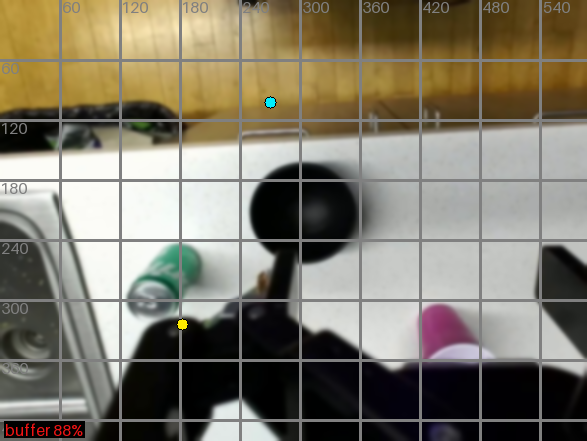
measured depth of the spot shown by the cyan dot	138.9cm
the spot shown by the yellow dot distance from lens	11.2cm
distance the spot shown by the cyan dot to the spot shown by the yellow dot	133.5cm
